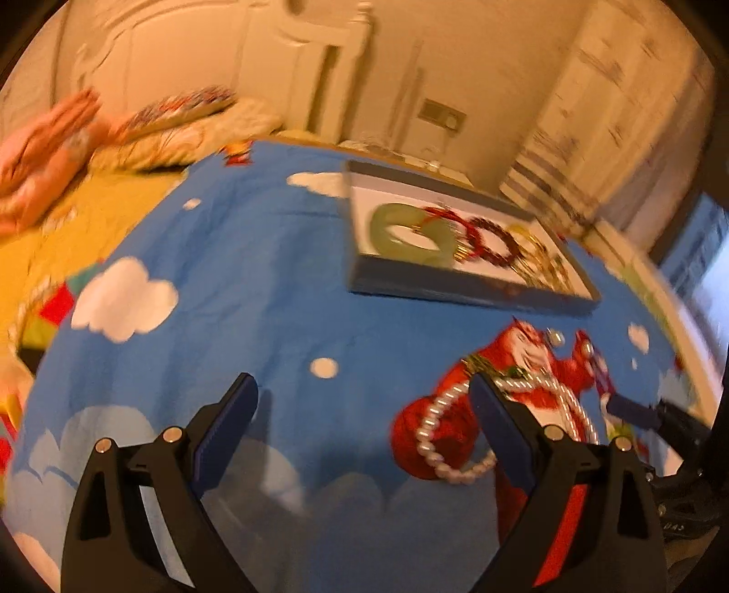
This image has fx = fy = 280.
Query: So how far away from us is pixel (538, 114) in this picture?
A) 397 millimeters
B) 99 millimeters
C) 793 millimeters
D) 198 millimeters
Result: C) 793 millimeters
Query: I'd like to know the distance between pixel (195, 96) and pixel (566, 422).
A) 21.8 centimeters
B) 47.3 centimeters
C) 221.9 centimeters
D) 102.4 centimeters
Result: D) 102.4 centimeters
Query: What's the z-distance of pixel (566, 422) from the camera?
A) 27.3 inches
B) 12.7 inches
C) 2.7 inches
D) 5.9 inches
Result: D) 5.9 inches
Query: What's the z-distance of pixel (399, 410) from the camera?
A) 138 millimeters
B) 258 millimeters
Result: A) 138 millimeters
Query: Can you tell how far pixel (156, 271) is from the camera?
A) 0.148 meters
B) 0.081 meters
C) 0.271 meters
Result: A) 0.148 meters
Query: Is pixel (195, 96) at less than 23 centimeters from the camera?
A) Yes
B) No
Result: B) No
